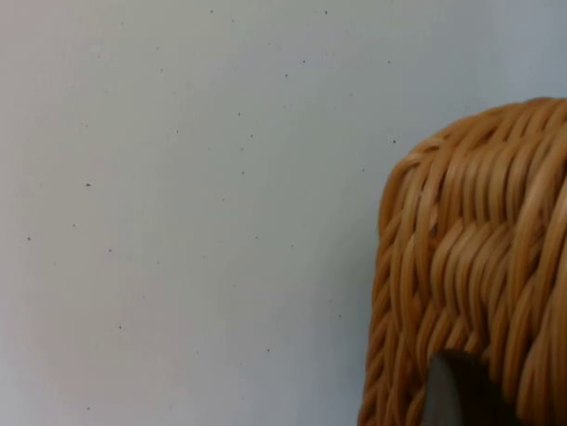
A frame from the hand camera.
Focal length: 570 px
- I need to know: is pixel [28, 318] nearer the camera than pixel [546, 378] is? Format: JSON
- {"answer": false}
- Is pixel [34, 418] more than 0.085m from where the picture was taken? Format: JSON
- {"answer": true}
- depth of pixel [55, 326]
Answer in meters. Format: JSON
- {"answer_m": 0.209}
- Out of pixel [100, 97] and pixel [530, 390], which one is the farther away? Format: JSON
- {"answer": "pixel [100, 97]"}
